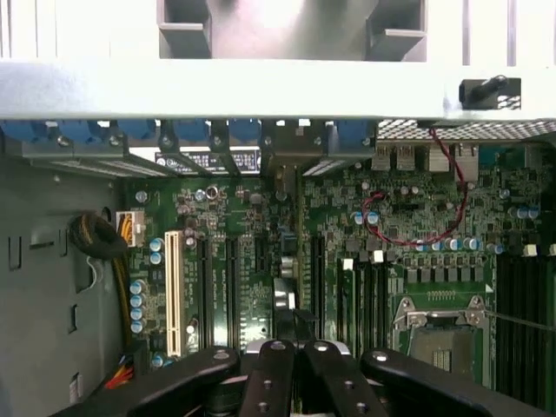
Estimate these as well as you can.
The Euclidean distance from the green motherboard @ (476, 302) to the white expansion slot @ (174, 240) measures 22.9 cm.
